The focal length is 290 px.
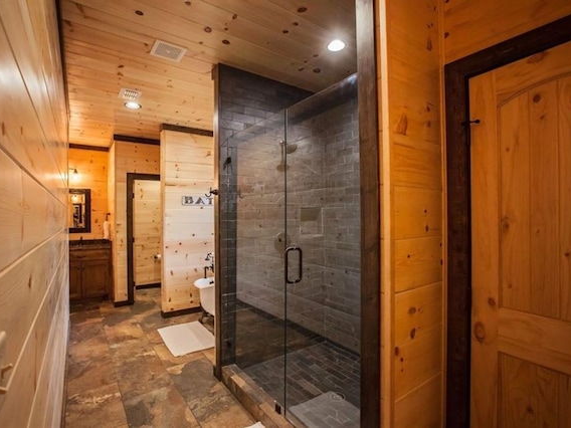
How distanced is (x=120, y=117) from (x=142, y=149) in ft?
3.71

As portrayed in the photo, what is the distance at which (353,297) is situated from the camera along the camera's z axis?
2.84 meters

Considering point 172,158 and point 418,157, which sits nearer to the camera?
point 418,157

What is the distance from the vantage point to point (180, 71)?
2.62m

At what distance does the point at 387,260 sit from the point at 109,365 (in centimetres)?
303

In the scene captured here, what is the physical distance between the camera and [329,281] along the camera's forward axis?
3123mm

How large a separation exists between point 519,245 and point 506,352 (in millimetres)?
456

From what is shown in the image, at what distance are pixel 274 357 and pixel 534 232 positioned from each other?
2.34 m

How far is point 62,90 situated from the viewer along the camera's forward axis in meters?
2.21

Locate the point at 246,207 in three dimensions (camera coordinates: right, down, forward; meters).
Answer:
(-0.39, -0.07, 2.81)

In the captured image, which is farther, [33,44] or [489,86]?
[489,86]

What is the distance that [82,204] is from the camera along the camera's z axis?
16.9 feet

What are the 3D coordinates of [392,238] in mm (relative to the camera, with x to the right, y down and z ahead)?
(429, 99, 1157)

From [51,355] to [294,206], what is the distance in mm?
2227

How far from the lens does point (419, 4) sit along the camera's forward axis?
4.36ft

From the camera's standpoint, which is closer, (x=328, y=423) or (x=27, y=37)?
(x=27, y=37)

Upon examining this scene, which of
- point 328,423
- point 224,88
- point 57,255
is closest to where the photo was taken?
point 57,255

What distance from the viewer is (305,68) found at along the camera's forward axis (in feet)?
8.74

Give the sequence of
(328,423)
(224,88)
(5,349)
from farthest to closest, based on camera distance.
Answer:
(224,88) > (328,423) > (5,349)

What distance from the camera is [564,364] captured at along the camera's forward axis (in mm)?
1102

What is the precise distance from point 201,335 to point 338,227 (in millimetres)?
2170

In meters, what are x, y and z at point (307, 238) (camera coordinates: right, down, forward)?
(0.23, 0.27, 3.09)

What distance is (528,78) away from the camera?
1176mm
